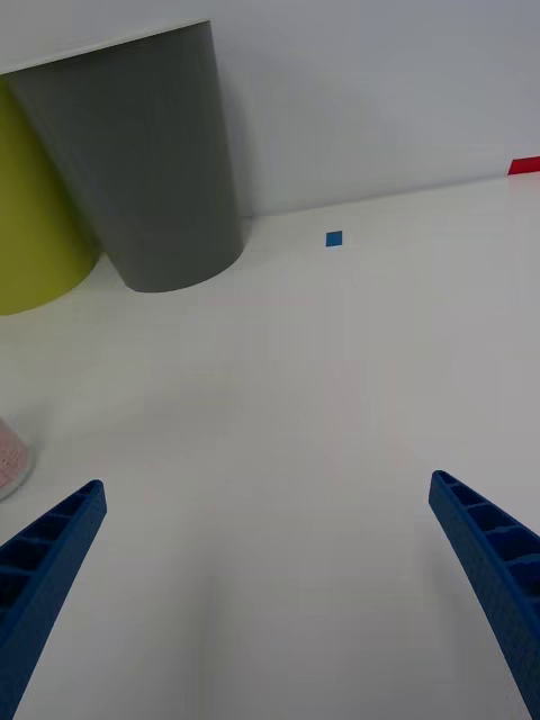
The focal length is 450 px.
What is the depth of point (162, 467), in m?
0.30
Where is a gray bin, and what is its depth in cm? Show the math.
Pixel: (146, 158)
Endpoints: (104, 44), (174, 291)
Size in the image = sqrt((174 - 104)^2 + (291 - 44)^2) = 257 px
Real size ≈ 23.1 cm
Distance = focal length * real size / size in the image = 450 * 23.1 / 257 = 40.4 cm
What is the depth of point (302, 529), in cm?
24.5
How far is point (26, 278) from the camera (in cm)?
51.4
